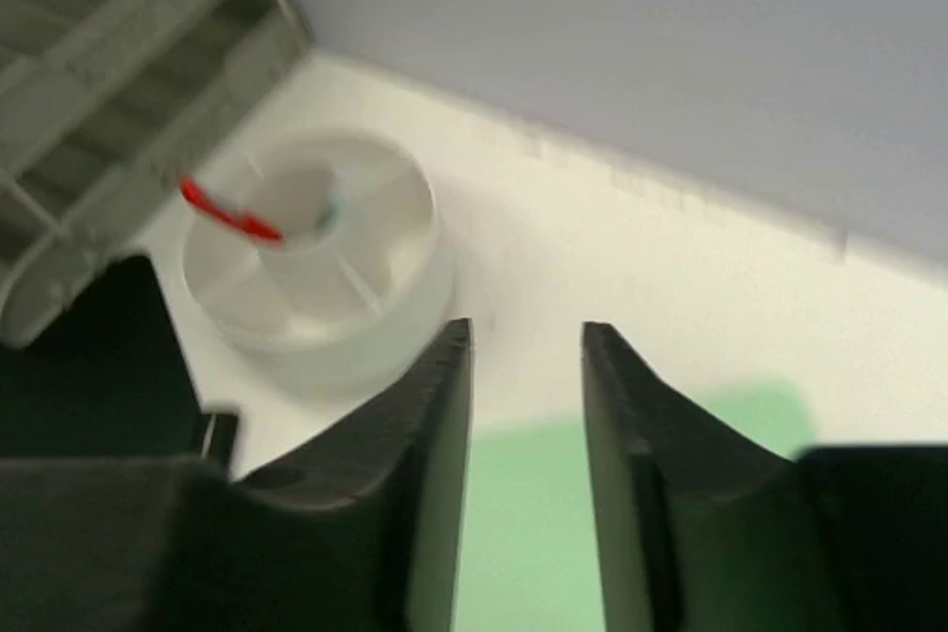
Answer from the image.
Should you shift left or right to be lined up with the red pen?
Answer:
left
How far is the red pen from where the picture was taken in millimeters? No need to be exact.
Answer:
361 mm
